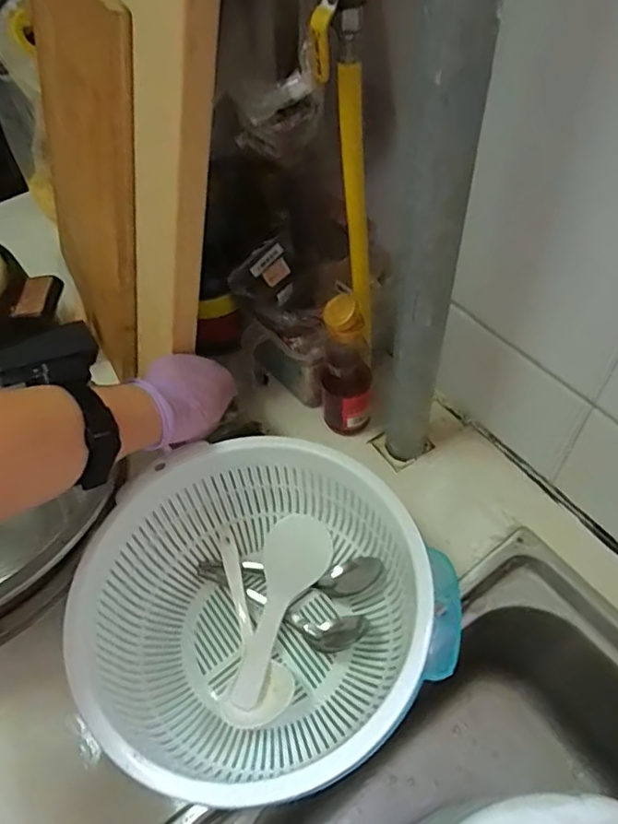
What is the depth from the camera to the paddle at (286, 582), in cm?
52.2
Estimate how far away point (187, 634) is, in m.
0.416
